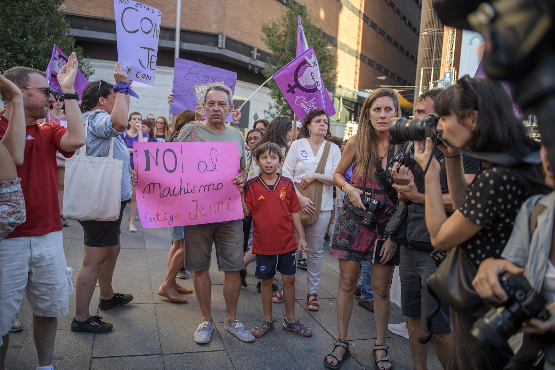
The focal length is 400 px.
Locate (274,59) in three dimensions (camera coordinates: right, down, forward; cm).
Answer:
(-18, -655, 2106)

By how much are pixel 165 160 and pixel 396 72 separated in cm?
4648

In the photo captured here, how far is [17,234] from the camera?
96.0 inches

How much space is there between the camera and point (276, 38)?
67.1 ft

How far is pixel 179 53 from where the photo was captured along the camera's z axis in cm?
2042

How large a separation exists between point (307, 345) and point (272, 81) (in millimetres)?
18030

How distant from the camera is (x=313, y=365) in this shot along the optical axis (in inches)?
124

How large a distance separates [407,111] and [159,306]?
3270cm

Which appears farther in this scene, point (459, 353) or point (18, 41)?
point (18, 41)

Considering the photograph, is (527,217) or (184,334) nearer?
(527,217)

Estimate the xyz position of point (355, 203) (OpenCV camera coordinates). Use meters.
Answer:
(0.63, 0.15, 3.28)

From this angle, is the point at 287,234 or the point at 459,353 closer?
the point at 459,353

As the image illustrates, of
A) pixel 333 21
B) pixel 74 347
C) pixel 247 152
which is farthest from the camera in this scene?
pixel 333 21

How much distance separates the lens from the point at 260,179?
381 centimetres

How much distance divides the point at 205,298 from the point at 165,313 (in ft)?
2.07

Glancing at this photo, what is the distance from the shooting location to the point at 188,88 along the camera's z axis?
20.4ft

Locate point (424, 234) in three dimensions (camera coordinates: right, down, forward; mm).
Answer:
(974, 330, 2682)

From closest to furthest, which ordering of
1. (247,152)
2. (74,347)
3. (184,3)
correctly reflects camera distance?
(74,347), (247,152), (184,3)

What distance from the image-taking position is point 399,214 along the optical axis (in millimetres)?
2930

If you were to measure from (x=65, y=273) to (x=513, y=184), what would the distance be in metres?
2.65

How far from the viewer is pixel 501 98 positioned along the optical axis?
1.73m

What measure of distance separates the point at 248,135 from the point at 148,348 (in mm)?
3772

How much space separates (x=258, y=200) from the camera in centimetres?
374
